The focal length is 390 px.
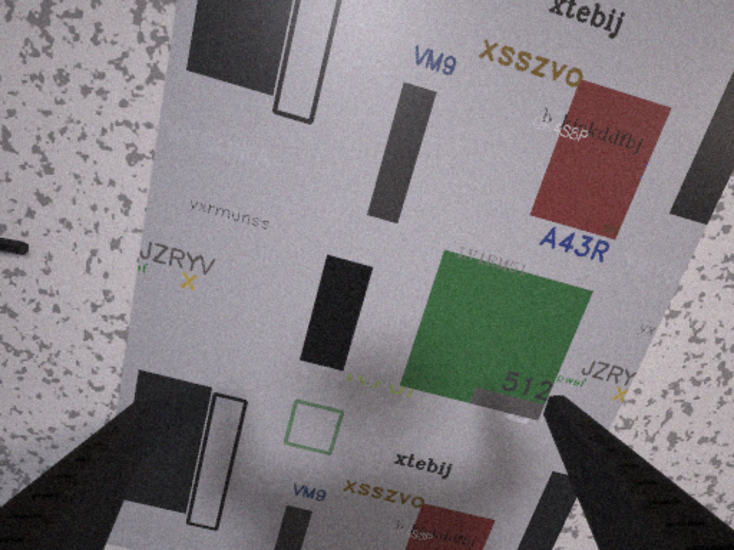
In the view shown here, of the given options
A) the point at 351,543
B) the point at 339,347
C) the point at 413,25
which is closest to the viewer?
the point at 413,25

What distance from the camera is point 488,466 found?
17.5 cm

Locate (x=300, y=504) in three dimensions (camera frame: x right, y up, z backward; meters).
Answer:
(-0.031, -0.106, -0.180)

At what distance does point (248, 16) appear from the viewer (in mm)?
134

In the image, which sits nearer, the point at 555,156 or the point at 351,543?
the point at 555,156

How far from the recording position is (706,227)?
15.1 centimetres

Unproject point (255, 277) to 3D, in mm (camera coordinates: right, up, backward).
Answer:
(-44, -1, -155)

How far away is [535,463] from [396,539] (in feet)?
0.245

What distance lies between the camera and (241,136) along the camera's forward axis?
0.143 m

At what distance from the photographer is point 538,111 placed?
141mm

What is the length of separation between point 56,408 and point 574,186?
0.764 ft

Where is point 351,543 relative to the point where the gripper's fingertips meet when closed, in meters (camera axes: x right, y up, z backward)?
(-0.004, -0.093, -0.084)

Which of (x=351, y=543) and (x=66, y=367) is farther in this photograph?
(x=351, y=543)

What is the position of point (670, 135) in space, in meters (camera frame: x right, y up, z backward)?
(0.112, 0.051, -0.143)

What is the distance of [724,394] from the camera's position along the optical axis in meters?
0.168

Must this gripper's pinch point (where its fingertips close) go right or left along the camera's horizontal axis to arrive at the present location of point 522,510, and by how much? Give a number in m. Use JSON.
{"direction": "right", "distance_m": 0.076}

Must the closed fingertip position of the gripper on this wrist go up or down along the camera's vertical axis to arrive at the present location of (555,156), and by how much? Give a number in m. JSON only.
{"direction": "up", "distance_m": 0.079}

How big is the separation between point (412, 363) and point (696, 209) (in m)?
0.125

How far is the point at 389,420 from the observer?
170 mm

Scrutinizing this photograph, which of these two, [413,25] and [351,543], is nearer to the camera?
[413,25]

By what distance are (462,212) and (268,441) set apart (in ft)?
0.422

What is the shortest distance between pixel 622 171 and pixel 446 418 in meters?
0.121

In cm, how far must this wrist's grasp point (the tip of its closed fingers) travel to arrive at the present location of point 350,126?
9.8

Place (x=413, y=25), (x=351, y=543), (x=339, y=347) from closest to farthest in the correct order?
(x=413, y=25) → (x=339, y=347) → (x=351, y=543)

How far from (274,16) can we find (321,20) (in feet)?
0.054

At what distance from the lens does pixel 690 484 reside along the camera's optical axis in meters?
0.178

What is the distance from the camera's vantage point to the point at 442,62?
137mm
